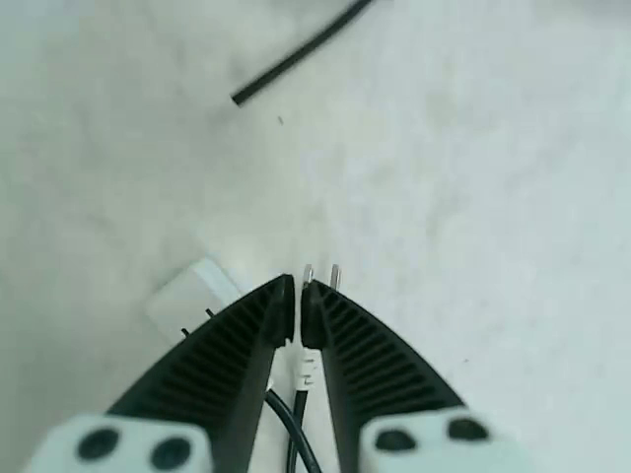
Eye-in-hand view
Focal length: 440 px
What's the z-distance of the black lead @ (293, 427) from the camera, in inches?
roughly 7.4 inches
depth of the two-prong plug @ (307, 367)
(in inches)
roughly 7.5 inches
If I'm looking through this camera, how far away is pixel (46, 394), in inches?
roughly 7.6 inches
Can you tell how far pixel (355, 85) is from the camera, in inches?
roughly 6.7 inches
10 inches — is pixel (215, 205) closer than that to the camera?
yes
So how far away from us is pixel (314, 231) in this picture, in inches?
roughly 7.1 inches
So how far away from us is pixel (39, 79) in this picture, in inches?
roughly 6.8 inches
